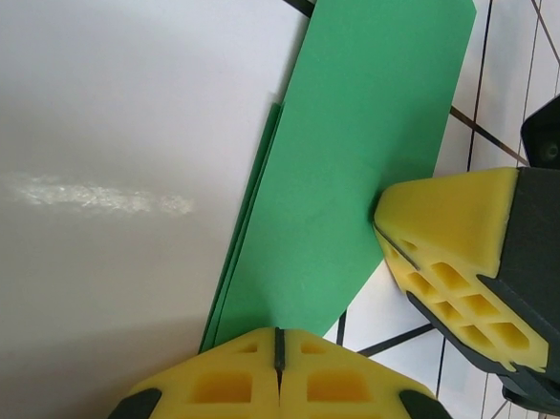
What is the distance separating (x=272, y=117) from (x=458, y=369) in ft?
0.662

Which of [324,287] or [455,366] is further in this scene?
[455,366]

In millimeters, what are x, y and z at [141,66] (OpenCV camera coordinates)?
(-25, -25, 66)

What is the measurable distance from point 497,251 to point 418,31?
0.277ft

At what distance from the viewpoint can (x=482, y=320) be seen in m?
0.114

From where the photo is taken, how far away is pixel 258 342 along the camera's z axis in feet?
0.272

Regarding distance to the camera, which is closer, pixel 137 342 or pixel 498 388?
pixel 137 342

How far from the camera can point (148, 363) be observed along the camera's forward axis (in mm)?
74

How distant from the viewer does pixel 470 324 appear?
12.2cm

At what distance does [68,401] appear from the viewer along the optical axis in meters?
0.064

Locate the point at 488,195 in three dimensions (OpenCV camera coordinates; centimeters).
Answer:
(5.9, -0.4, 10.7)

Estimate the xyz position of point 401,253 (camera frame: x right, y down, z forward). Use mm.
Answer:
(39, 14, 123)

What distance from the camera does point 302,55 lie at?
0.095 m

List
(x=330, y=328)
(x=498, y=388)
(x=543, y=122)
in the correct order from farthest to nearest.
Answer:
(x=498, y=388) → (x=543, y=122) → (x=330, y=328)

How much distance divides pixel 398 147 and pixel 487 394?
0.240 metres

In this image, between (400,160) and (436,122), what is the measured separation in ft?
0.109

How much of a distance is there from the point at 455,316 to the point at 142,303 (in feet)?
0.340

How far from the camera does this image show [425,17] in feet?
0.458

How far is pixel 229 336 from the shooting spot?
8.8 cm

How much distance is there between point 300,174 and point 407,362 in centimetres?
11.1

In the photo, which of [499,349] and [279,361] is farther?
[499,349]

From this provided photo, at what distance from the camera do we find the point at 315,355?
7.6cm

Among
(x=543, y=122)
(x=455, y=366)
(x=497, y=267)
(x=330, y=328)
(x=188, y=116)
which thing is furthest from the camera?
(x=455, y=366)
